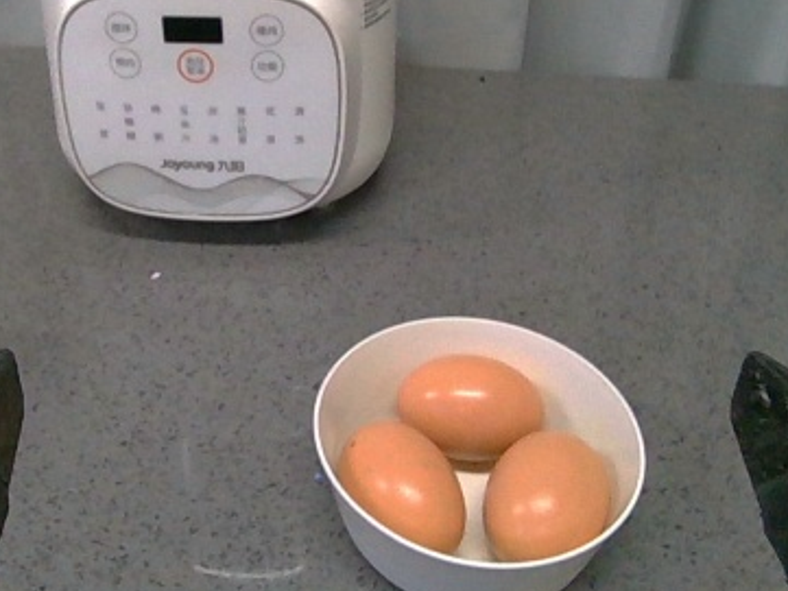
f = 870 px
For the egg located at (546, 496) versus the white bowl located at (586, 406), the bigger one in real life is the white bowl.
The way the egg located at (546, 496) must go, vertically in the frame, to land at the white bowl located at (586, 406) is up.
